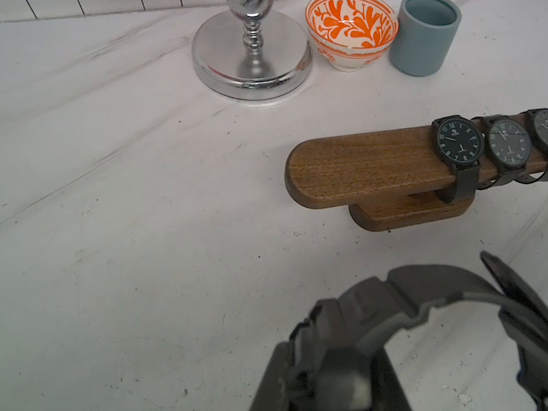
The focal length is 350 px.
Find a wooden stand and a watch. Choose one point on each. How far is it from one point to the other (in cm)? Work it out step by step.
Wooden stand: pixel (370, 164), depth ≈ 26.6 cm
Watch: pixel (431, 295), depth ≈ 8.0 cm
Gap in the image plane ≈ 2.8 cm
Depth gap = 26.6 − 8.0 = 18.6 cm
Total distance = √(gap in the image plane² + depth gap²) = √(2.8² + 18.6²) = 18.8 cm
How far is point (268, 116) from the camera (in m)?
0.390
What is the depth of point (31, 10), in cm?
46.7
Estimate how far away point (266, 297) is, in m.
0.284
